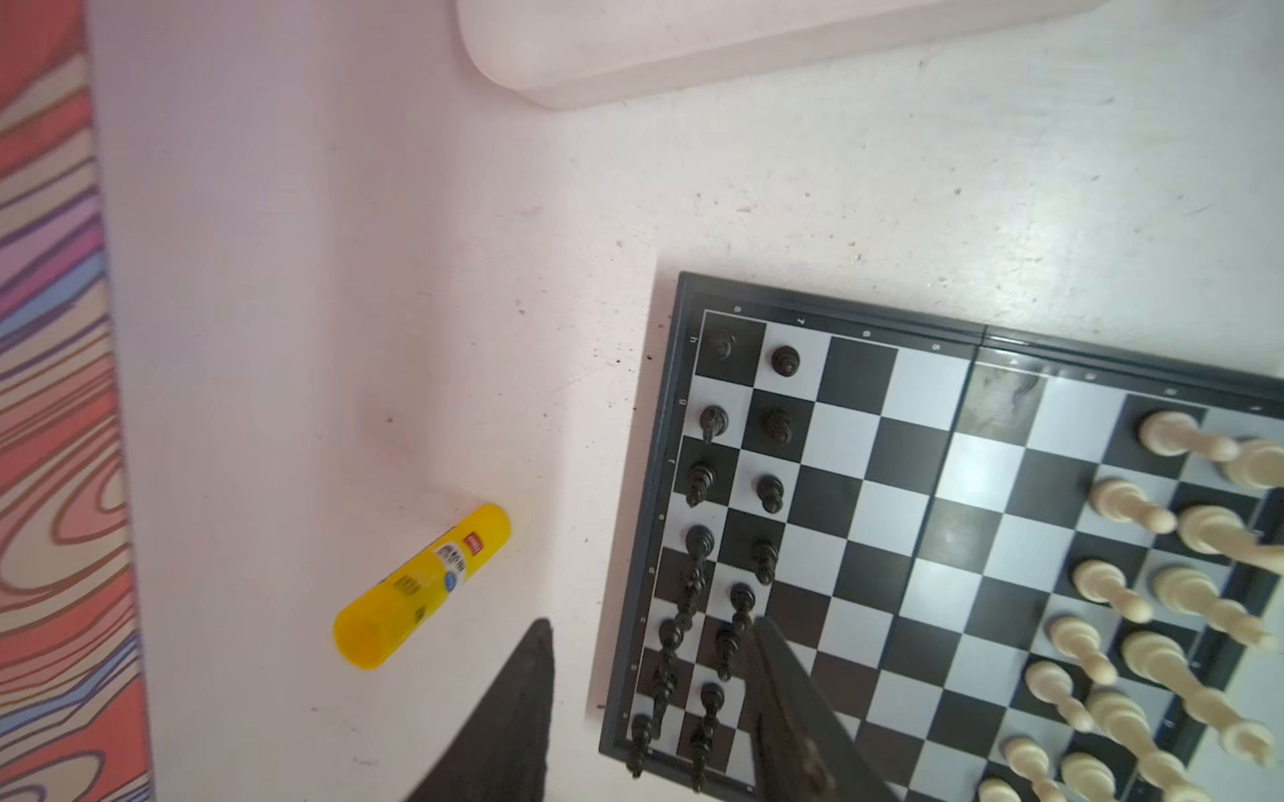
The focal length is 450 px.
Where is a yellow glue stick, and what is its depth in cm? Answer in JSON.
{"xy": [376, 622], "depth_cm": 17.5}
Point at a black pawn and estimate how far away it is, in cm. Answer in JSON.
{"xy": [786, 360], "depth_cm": 19.3}
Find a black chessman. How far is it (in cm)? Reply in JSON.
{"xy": [702, 474], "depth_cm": 20.8}
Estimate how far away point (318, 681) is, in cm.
32.1
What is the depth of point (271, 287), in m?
0.274
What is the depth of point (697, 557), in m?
0.215
